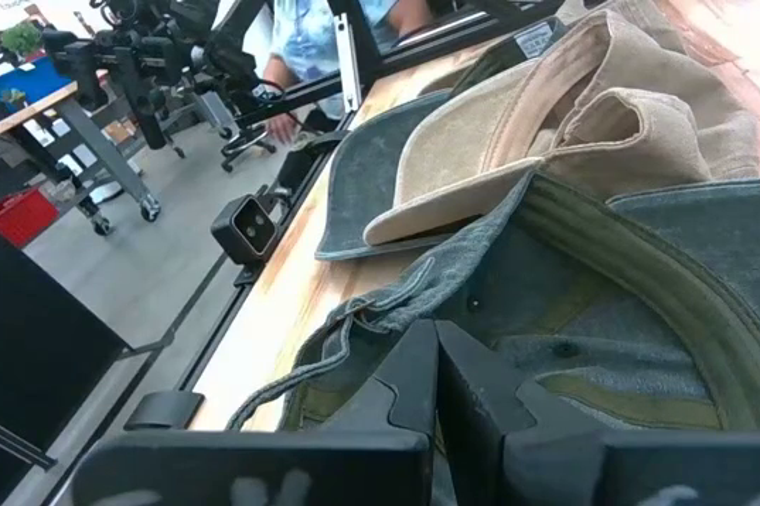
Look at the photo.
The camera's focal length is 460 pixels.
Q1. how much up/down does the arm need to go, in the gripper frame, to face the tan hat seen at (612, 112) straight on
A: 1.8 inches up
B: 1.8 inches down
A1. A: 1.8 inches up

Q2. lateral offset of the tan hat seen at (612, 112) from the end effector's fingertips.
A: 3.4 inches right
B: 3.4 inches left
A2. A: 3.4 inches right

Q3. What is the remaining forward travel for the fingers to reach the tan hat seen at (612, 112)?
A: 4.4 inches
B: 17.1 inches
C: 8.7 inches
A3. A: 4.4 inches

